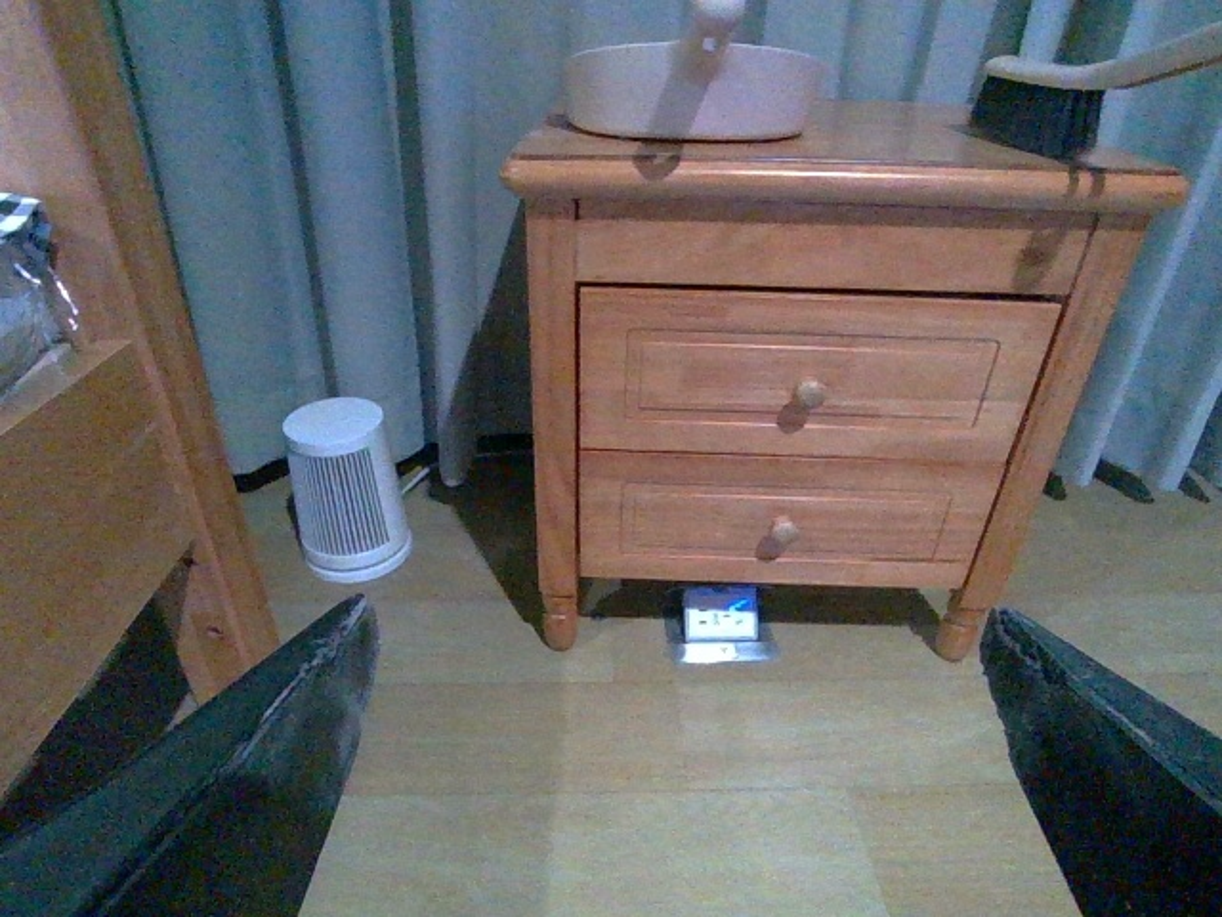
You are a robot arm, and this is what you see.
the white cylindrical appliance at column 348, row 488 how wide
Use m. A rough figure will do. My estimate is 0.12 m.
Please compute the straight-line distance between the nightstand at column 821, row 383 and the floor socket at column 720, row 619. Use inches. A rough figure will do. I'd say 11 in.
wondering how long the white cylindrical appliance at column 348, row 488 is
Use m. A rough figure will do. 0.22 m or so.
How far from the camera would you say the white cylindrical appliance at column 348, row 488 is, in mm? The camera is 855 mm from the white cylindrical appliance at column 348, row 488.
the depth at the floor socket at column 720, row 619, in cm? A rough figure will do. Depth: 79 cm.
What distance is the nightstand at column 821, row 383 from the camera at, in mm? I'd estimate 619 mm.
